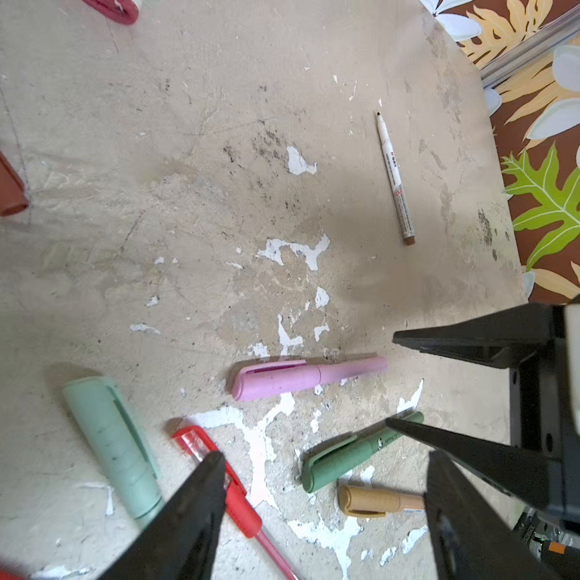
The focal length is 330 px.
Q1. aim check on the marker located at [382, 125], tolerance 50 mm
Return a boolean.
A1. False

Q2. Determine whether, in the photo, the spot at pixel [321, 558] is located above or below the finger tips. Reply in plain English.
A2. In the photo, the spot at pixel [321, 558] is below the finger tips.

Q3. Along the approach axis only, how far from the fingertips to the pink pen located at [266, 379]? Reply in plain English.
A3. Projected onto the approach axis, the distance from the fingertips to the pink pen located at [266, 379] comes to 79 mm.

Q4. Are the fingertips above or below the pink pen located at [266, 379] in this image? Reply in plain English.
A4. In the image, the fingertips are below the pink pen located at [266, 379].

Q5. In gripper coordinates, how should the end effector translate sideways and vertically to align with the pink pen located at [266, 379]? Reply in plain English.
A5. The sideways and vertical offset from the gripper's axis to the pink pen located at [266, 379] is 34 mm left and 39 mm down.

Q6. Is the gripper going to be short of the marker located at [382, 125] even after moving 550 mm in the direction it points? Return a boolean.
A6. False

